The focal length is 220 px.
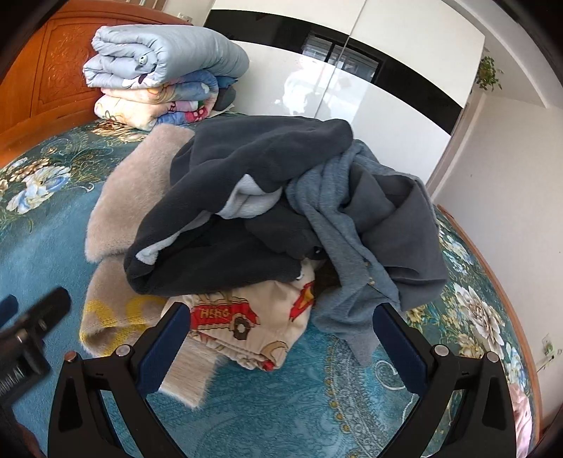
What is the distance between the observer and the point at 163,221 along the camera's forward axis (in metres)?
0.15

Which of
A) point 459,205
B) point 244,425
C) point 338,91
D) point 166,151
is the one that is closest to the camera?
point 244,425

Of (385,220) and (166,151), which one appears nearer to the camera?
(385,220)

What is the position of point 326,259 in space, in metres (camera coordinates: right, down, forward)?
(0.049, 0.018, 0.231)

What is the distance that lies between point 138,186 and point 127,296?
6.27 inches

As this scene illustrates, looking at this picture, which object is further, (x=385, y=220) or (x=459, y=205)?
(x=459, y=205)

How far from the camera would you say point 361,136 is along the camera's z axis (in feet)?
4.41

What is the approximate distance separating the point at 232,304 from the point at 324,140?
187 mm

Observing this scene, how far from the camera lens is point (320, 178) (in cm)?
23.1

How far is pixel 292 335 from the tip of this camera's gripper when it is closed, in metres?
0.08

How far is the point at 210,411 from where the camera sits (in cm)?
14.2

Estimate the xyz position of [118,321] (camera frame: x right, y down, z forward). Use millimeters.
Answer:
(-147, 72, 146)

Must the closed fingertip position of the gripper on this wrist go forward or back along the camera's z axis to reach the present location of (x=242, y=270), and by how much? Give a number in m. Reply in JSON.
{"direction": "forward", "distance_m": 0.058}

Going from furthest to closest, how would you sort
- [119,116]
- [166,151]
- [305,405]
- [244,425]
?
1. [119,116]
2. [166,151]
3. [305,405]
4. [244,425]

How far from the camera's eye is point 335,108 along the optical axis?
1.26 m

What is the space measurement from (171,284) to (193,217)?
0.197ft

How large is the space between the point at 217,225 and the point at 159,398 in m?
0.18

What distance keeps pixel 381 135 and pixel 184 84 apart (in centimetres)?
131.7

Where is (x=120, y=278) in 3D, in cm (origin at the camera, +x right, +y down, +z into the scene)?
(-16.8, 3.8, 18.0)

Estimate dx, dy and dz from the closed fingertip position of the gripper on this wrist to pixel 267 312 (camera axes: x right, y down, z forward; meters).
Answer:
(-0.013, 0.026, 0.058)

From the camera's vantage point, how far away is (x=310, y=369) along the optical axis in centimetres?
20.5

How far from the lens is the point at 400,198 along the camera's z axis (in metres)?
0.19

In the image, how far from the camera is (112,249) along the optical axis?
18.3 centimetres

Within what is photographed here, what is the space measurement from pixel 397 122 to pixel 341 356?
63.50 inches

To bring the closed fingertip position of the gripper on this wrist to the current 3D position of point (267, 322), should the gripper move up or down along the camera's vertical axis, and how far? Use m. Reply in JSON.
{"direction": "down", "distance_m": 0.034}

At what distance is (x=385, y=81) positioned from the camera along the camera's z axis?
8.854 ft

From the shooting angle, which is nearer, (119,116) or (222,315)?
(222,315)
